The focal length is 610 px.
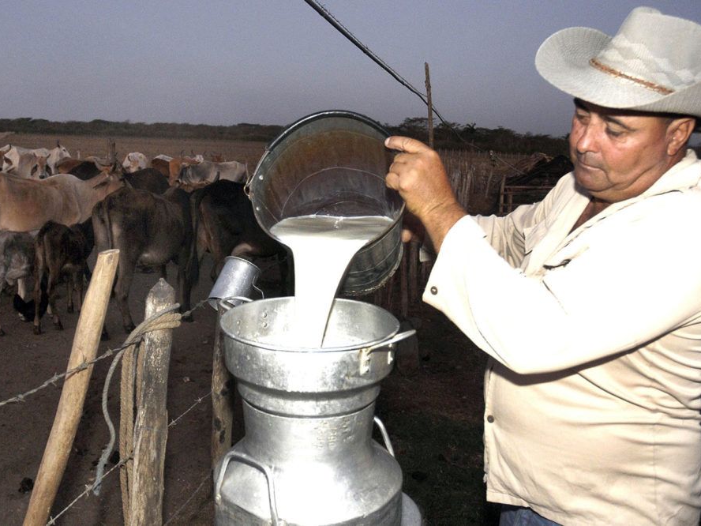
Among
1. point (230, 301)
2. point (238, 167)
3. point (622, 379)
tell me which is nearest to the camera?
point (622, 379)

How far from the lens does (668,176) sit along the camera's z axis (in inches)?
64.6

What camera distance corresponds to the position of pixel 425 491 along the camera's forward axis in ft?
13.8

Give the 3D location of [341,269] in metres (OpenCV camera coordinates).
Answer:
(-0.03, 0.02, 2.07)

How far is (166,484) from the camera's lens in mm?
4162

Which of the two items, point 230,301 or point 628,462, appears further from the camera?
point 230,301

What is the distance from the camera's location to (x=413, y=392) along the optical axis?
5809 mm

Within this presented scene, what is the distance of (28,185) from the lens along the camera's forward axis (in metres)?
8.14

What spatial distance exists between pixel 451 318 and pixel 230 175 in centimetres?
1516

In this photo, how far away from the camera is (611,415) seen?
5.52 ft

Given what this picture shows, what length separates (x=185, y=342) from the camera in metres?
7.08

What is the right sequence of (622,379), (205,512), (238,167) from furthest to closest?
(238,167), (205,512), (622,379)

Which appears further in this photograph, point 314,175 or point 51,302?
point 51,302

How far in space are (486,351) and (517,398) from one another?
0.40 metres

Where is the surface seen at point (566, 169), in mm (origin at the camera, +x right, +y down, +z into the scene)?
(4576, -1983, 12897)

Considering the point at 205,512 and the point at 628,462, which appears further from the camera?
the point at 205,512

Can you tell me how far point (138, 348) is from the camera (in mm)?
2302

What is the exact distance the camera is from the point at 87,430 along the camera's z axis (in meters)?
4.92

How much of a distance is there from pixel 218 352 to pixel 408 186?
6.16 feet

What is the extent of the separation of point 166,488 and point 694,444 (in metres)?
3.40

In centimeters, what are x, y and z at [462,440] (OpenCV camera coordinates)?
(92, 145, 499)

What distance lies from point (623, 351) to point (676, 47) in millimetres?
785

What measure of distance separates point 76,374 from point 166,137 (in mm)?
64496
